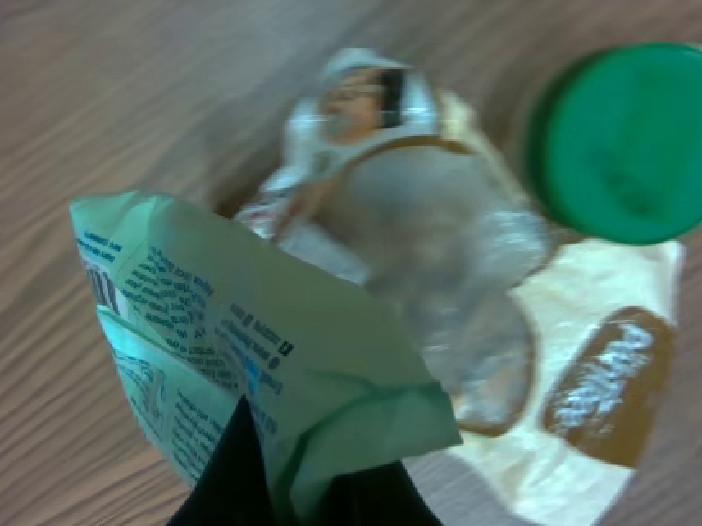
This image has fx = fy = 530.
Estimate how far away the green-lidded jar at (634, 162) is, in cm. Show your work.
Physical span ~ 6.4 cm
Edge pixels: (634, 46), (634, 243)
Span in the image = 243 - 46 = 197 px
Distance from the camera = focal length * physical span / span in the image = 530 * 6.4 / 197 = 17.2 cm
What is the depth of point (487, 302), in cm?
21.8
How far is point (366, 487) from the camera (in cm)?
6.2
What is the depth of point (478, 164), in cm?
21.4
